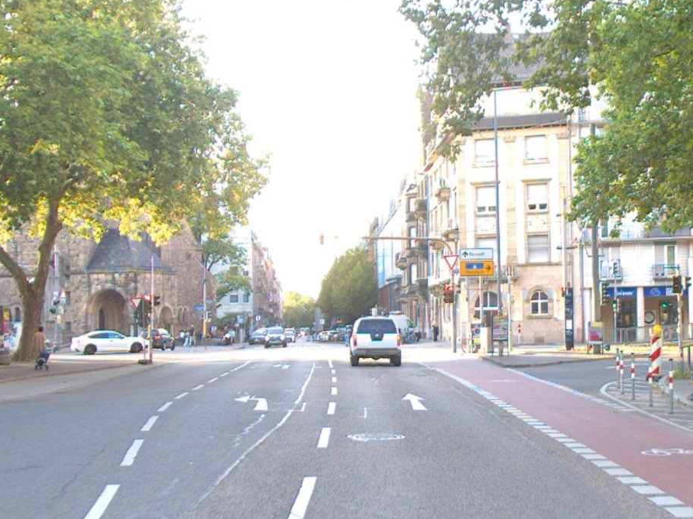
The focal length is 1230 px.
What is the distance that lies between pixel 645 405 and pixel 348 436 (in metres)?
8.22

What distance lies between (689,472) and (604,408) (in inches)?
369

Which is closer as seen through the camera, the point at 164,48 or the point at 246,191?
the point at 164,48

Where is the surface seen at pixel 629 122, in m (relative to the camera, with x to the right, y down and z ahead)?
(10.10, -4.69, 43.56)

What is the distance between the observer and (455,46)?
71.0 feet

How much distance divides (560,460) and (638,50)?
26.5 metres

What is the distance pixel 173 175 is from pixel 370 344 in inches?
471

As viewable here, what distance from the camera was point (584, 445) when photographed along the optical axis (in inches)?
591

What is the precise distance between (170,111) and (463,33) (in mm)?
26896

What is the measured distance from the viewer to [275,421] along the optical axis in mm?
18787

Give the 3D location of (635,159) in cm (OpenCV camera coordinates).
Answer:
(1008, -335, 4249)

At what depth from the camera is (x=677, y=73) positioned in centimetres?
4370

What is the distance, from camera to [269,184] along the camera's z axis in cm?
5980

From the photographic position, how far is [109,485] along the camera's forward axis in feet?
37.9

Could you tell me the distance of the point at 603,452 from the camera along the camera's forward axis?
14.1 m

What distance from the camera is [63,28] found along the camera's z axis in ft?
117

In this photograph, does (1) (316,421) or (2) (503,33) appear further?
(2) (503,33)

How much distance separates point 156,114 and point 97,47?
9083mm

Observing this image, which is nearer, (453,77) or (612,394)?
(453,77)

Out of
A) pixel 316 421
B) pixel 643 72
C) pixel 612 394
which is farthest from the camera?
pixel 643 72

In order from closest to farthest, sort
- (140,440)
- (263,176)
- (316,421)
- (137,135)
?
(140,440) < (316,421) < (137,135) < (263,176)

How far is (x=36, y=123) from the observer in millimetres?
36584

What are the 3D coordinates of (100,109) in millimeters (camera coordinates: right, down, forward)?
(-7386, -4320, 38708)
